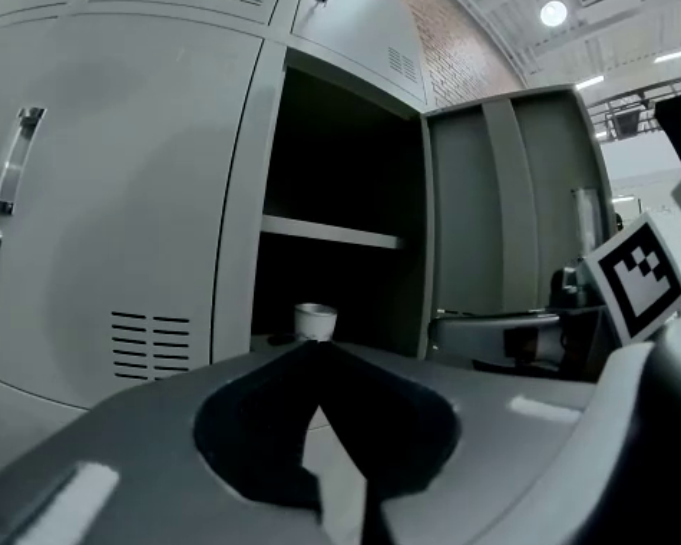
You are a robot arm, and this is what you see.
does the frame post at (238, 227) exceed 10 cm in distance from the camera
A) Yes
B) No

A

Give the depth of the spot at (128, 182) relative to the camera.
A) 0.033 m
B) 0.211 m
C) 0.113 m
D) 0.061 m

C

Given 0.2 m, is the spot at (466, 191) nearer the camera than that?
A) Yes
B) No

B

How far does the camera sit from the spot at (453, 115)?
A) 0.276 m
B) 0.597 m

A

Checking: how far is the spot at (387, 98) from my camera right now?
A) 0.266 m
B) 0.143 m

A

